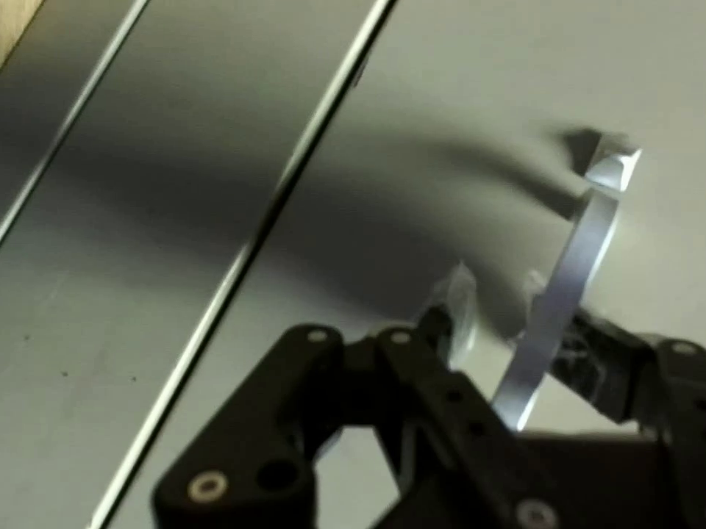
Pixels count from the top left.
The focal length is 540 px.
How long would a straight line from the spot at (256, 499) to the spot at (288, 375) be?
[a] 0.14 m [b] 0.09 m [c] 0.05 m [d] 0.03 m
[d]
Compute the depth of the spot at (602, 505) in camera coordinates.
[a] 0.08 m [b] 0.14 m [c] 0.27 m [d] 0.49 m
[a]
closer to camera: the spot at (288, 375) or the spot at (256, 499)?
[a] the spot at (256, 499) [b] the spot at (288, 375)
[a]
Can you tell how far the spot at (604, 460) is from the camera?
[a] 0.09 m [b] 0.04 m
[a]
